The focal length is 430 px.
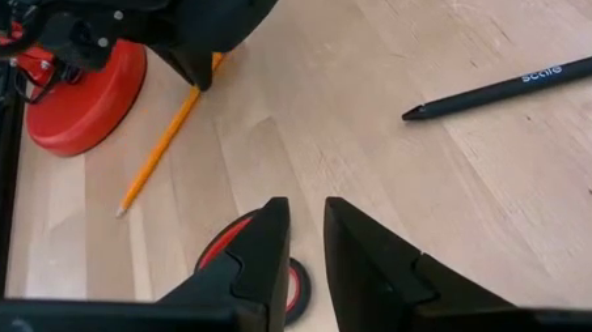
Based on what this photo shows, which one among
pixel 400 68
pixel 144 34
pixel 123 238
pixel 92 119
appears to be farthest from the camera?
pixel 92 119

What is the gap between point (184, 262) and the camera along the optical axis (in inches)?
11.44

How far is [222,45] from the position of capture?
0.854ft

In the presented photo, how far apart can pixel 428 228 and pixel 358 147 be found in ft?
0.220

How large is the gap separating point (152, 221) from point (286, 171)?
11.5cm

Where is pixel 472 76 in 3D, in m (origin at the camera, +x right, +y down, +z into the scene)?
(0.104, -0.054, 0.261)

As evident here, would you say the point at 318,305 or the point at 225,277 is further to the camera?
the point at 318,305

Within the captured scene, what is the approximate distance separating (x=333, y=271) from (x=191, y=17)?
0.706ft

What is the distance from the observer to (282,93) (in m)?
0.319

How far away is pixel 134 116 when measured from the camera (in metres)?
0.384

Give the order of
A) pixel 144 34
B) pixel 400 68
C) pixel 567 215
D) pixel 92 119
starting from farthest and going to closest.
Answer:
pixel 92 119, pixel 400 68, pixel 144 34, pixel 567 215

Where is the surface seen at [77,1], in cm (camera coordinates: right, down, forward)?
(-12.3, -9.3, 22.4)

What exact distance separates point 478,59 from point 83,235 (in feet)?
1.069

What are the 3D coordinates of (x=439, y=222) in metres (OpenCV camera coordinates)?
(0.075, 0.030, 0.233)

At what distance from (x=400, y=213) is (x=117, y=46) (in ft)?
1.032

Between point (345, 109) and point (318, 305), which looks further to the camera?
point (345, 109)

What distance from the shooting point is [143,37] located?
26.4cm

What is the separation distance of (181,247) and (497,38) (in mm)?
246

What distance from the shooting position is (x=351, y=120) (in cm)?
28.3

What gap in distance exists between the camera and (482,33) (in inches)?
10.63

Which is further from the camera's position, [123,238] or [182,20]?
[123,238]

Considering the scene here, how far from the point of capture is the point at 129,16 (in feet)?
0.807

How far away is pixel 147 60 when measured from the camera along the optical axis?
41.3 centimetres
